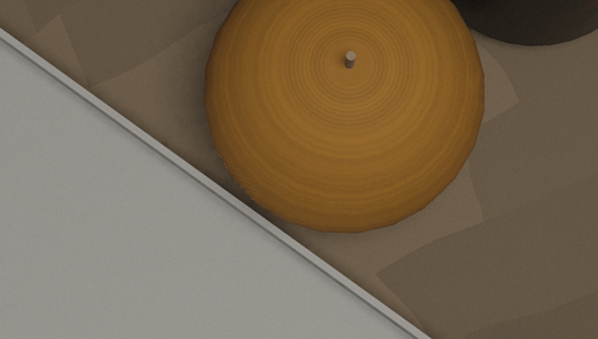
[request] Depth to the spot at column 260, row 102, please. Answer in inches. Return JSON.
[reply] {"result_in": 14.0}
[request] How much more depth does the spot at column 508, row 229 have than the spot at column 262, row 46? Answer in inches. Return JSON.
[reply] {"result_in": 2.6}
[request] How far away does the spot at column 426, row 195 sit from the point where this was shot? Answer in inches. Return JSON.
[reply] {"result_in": 14.7}
